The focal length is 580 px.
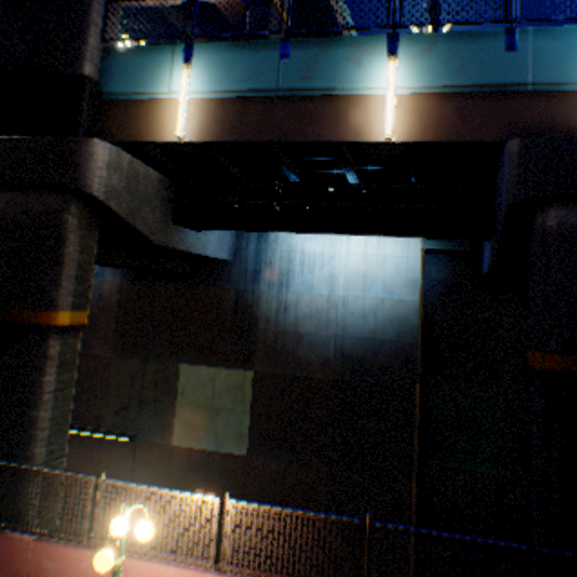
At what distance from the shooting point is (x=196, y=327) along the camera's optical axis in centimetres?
2318

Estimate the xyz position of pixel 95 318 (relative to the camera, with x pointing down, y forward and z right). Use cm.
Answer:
(100, 2442, -786)

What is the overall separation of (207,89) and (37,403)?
27.2 feet

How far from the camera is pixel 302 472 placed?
21898 millimetres

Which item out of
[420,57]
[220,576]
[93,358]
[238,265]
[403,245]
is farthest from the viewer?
[93,358]

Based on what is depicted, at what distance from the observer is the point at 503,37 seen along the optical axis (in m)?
11.8

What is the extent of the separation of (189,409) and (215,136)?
41.5 feet

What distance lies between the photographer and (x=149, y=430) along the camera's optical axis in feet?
77.4

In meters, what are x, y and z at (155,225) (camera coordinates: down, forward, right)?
(-1.92, 16.73, -3.82)

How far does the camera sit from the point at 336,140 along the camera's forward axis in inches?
504

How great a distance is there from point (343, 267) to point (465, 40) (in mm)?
10808

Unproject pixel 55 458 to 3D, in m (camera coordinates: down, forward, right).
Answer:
(3.85, 14.65, -5.48)

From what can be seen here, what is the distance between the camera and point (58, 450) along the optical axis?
48.4 feet

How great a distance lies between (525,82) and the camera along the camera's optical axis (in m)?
11.7

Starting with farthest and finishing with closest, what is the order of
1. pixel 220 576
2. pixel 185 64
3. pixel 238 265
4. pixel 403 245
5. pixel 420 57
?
1. pixel 238 265
2. pixel 403 245
3. pixel 185 64
4. pixel 420 57
5. pixel 220 576

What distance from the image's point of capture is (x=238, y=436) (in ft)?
74.1

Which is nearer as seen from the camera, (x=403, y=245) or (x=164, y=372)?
(x=403, y=245)

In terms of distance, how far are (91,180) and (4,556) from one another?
7815 mm

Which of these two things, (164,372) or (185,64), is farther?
(164,372)

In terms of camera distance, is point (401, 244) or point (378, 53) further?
point (401, 244)

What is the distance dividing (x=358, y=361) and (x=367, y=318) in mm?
1582

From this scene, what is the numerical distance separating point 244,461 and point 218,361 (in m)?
3.69

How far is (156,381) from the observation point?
77.3 feet
